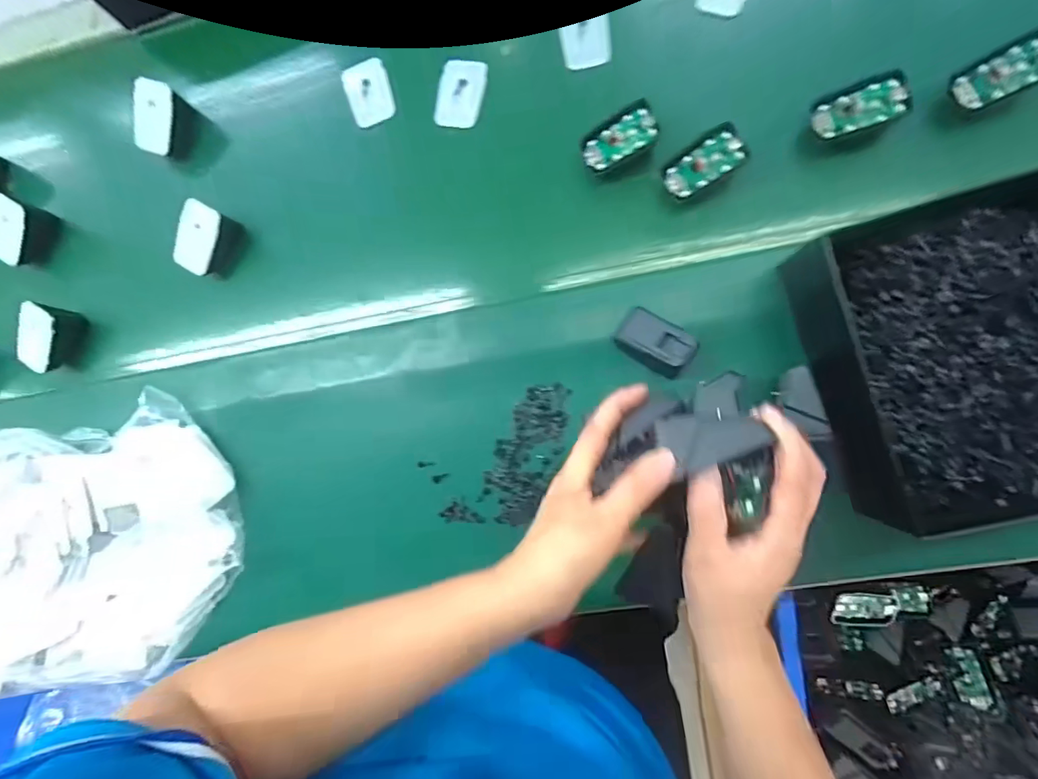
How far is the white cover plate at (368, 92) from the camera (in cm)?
50.5
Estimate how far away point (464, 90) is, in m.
0.49
